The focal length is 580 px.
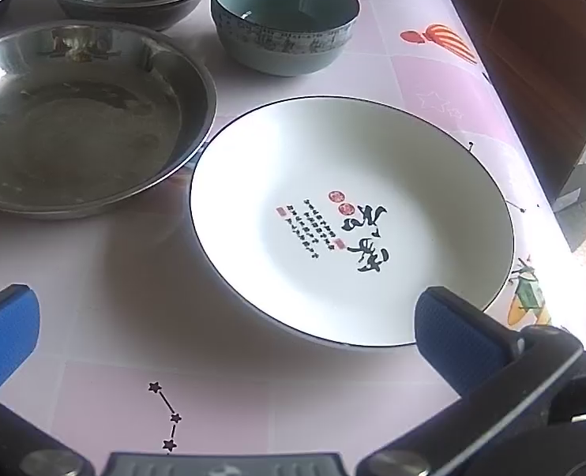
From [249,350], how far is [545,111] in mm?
932

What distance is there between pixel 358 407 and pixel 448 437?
224 mm

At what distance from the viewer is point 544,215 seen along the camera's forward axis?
0.400 meters

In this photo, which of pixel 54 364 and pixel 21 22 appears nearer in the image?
pixel 54 364

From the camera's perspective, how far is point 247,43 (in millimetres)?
407

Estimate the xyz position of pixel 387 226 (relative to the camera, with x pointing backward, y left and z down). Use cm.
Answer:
(-36.0, -5.8, -0.7)

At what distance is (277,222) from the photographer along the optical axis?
1.143 ft

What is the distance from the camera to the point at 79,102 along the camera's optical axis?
0.395 metres

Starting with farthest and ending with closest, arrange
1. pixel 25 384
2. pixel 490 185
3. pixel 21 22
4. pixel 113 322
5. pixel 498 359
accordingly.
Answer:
pixel 21 22 > pixel 490 185 > pixel 113 322 > pixel 25 384 > pixel 498 359

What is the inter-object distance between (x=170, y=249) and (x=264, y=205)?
6.1 cm

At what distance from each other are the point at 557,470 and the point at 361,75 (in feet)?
1.440

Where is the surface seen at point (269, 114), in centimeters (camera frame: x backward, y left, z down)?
(-36.8, 1.4, -7.8)

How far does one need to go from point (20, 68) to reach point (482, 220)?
341mm

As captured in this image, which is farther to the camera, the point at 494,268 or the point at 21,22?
the point at 21,22

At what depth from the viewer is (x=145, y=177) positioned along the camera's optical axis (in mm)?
354

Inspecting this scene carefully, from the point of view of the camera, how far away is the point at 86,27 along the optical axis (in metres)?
0.400

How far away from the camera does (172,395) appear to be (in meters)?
0.274

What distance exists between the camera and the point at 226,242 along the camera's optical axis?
318mm

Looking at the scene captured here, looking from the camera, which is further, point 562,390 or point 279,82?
point 279,82

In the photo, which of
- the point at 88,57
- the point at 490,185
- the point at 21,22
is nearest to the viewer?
the point at 490,185

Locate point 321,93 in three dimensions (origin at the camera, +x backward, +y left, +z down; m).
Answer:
(-0.444, -0.023, -0.110)

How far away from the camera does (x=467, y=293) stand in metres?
0.313

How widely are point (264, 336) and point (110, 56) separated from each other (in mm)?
243
